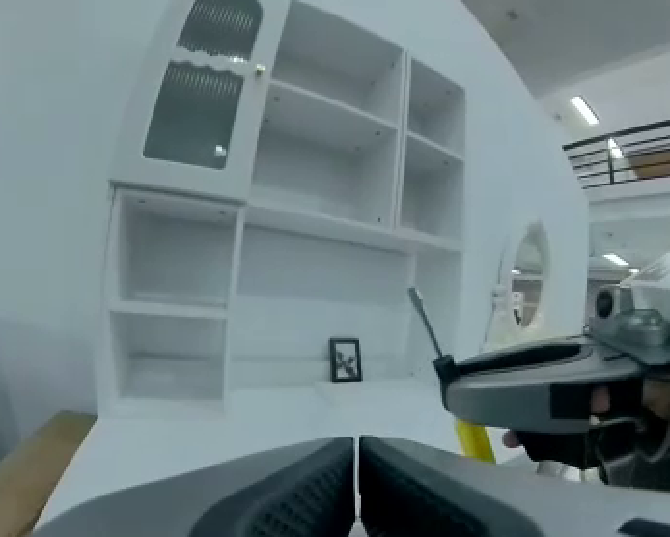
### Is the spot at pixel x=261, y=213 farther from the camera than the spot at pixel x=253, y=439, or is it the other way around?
The spot at pixel x=261, y=213.

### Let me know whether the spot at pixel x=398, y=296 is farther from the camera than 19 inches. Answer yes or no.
Yes.

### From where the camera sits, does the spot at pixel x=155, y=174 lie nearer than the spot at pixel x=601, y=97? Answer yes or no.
Yes.

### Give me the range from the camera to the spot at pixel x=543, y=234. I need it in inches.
62.7 inches.

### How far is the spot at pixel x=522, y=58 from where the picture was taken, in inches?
155.5 inches.

